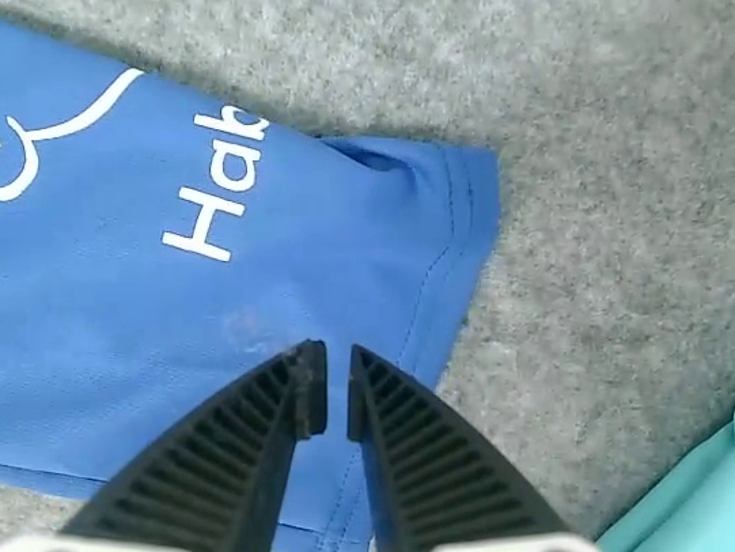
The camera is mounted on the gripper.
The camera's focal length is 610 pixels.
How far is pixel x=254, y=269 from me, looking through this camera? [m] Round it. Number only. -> 0.19
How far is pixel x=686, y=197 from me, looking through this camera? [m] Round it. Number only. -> 0.19
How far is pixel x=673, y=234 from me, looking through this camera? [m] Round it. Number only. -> 0.20
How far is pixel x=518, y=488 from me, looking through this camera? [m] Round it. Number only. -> 0.09
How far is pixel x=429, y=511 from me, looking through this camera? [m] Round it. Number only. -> 0.09
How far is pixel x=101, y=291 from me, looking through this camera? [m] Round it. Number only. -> 0.20
